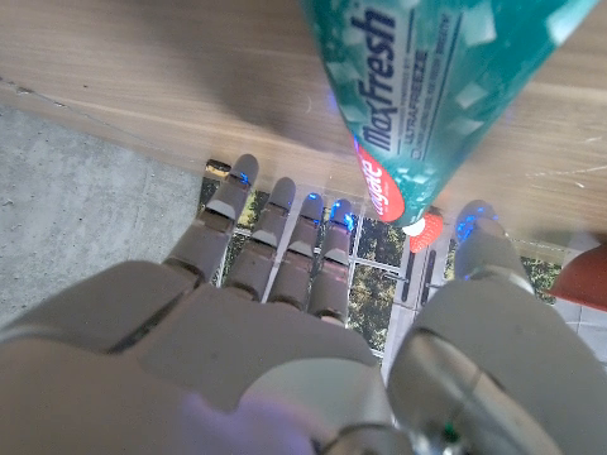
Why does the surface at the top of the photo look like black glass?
It doesn't; it looks like light wood.
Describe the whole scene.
A grey mechanical hand with blue light on its fingertips fills the lower part of the view. A teal toothpaste tube points down from above, in front of a pale wood-look surface. There is a rough grey area on the left and part of a red object at the right edge.
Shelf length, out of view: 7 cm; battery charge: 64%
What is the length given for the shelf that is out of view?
7 cm
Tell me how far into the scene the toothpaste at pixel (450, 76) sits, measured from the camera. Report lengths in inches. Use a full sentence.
In camera coordinates, the toothpaste at pixel (450, 76) has a depth of 2.3 inches.
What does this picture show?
A grey robot hand is reaching toward a teal tube of Colgate MaxFresh toothpaste by a wood-look surface.
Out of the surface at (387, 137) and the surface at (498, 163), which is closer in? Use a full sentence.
Of the surface at (387, 137) and the surface at (498, 163), the shallower in depth is the surface at (387, 137).
